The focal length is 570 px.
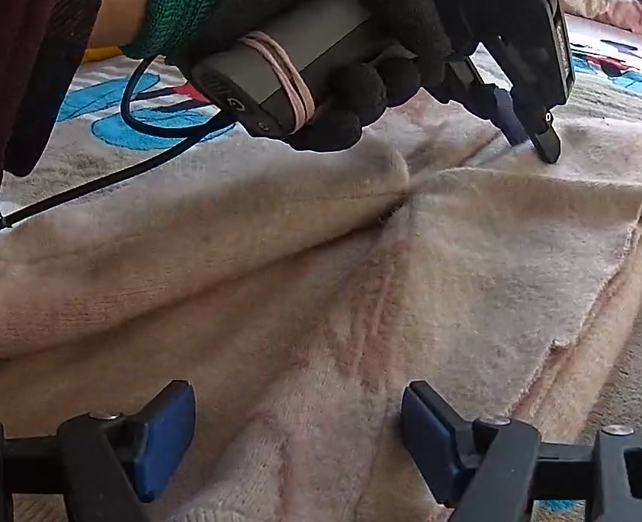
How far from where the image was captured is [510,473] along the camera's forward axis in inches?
2.96

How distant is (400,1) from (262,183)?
0.334ft

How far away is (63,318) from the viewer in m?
0.187

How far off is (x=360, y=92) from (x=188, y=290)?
0.323ft

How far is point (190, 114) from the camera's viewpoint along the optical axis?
41.7cm

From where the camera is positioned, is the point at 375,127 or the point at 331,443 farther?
the point at 375,127

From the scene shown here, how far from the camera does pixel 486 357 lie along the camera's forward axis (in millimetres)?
171

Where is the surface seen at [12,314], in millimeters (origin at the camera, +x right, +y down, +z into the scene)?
(-108, 19, 178)

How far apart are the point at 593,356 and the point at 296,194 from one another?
0.140 m

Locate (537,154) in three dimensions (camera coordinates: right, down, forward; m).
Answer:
(0.126, -0.061, 0.309)

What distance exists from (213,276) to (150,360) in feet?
0.140

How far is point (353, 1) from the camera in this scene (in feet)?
0.646

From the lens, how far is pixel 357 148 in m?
0.285

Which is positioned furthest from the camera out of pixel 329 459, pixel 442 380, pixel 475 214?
pixel 475 214

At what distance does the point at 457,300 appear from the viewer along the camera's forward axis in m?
0.197

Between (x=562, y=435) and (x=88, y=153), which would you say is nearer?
(x=562, y=435)

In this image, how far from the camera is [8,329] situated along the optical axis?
0.574ft

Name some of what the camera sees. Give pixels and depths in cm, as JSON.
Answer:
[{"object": "sweater", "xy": [304, 264], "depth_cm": 23.5}]
